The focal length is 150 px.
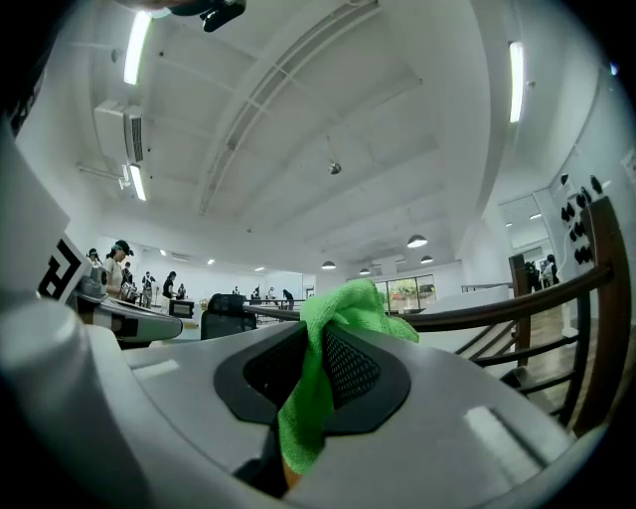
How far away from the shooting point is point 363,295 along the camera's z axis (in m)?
0.113

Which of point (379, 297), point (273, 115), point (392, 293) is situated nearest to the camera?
point (379, 297)

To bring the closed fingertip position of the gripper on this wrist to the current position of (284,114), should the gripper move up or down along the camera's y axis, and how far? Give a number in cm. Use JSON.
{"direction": "up", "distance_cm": 204.4}

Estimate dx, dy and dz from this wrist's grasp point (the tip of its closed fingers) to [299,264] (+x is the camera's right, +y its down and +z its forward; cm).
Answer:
(-80.1, 67.8, 577.3)

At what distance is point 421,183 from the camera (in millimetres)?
3033

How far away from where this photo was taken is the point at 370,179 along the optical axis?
3.112 meters

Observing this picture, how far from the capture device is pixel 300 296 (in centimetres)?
643.3

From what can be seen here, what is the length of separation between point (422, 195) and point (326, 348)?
4.486m

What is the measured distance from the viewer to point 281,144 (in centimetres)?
229.4

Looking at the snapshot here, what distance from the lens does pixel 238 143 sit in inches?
75.92

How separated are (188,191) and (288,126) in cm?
289.5

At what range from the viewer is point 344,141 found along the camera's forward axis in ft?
7.522

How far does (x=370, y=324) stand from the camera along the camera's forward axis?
10.6cm

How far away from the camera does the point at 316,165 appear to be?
2787 mm

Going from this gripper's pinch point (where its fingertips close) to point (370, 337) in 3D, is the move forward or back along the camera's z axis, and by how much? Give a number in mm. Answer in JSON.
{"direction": "back", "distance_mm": 28}

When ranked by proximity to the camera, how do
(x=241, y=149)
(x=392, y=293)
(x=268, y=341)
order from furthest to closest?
(x=392, y=293) > (x=241, y=149) > (x=268, y=341)

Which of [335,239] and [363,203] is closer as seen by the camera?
[363,203]

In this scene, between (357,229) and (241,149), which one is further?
(357,229)

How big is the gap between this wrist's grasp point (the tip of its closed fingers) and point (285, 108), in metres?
2.667

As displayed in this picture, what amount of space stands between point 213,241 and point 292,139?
3.815 meters

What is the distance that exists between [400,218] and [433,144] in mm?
2479

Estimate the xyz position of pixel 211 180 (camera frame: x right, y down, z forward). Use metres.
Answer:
(-2.268, -1.382, 2.562)

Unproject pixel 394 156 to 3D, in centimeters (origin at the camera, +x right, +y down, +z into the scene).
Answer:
(146.8, -178.4, 251.7)

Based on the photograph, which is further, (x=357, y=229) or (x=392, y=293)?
(x=392, y=293)

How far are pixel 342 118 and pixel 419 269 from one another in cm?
608.5

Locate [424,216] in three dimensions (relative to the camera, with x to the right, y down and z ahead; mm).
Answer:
(3364, -974, 4164)

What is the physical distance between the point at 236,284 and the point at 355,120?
5978 mm
